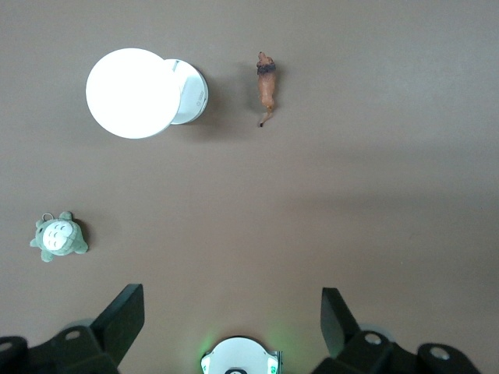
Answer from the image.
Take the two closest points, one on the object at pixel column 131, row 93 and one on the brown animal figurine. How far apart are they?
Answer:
0.096 meters
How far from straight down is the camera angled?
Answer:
14°
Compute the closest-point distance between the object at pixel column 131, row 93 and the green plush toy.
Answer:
0.297 meters
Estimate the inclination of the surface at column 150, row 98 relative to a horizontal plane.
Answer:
18°
